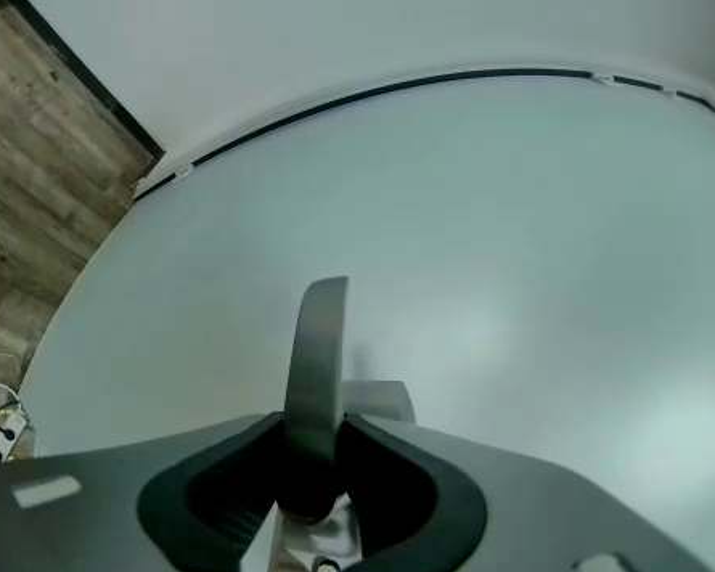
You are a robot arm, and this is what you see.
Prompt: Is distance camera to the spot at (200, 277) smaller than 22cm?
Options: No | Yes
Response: No

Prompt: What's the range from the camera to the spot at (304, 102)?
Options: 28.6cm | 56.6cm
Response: 56.6cm

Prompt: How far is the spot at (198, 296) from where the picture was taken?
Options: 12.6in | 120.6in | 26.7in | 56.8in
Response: 12.6in

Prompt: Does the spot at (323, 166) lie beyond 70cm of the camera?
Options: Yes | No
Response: No

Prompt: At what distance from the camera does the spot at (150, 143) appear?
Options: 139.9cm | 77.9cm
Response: 77.9cm

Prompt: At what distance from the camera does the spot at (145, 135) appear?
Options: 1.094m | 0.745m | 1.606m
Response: 0.745m

